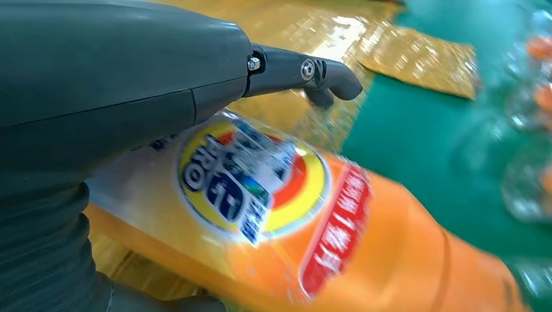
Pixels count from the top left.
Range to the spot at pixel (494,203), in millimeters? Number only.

184

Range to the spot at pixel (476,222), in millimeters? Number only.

176

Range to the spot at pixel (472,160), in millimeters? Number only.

206

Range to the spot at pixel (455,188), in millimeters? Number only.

191

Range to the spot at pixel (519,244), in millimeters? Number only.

167

